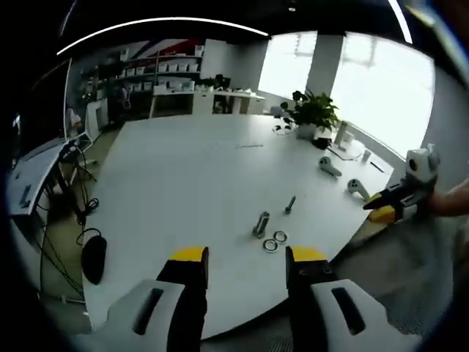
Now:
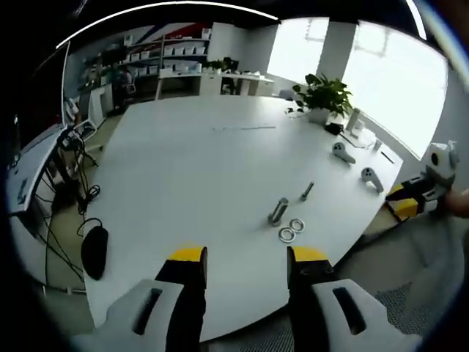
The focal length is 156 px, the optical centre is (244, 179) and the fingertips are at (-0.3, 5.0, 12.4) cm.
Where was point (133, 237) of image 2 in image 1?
[131, 245]
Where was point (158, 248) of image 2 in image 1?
[154, 256]
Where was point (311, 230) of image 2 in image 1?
[295, 240]
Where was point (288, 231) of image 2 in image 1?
[272, 242]
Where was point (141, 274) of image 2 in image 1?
[141, 277]
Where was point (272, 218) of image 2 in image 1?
[257, 231]
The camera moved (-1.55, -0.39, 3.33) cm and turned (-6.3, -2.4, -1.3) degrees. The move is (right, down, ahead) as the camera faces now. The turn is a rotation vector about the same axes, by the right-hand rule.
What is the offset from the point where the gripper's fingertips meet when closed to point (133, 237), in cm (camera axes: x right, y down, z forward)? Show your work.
Match in image 1: (131, 245)
Lens distortion: too large to triangulate
Depth by eye ≈ 22.9 cm
Right of the camera ≈ -21.5 cm
Down from the camera ≈ 11.2 cm
Offset = (right, down, depth) - fingertips = (-21.5, 11.2, 22.9) - (-0.3, 5.0, 12.4) = (-21.2, 6.2, 10.5) cm
Between the fingers? no
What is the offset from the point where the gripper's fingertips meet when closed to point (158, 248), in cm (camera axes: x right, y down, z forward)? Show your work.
Match in image 1: (154, 256)
Lens distortion: too large to triangulate
Depth by eye ≈ 22.9 cm
Right of the camera ≈ -15.6 cm
Down from the camera ≈ 12.6 cm
Offset = (right, down, depth) - fingertips = (-15.6, 12.6, 22.9) - (-0.3, 5.0, 12.4) = (-15.3, 7.6, 10.5) cm
Between the fingers? no
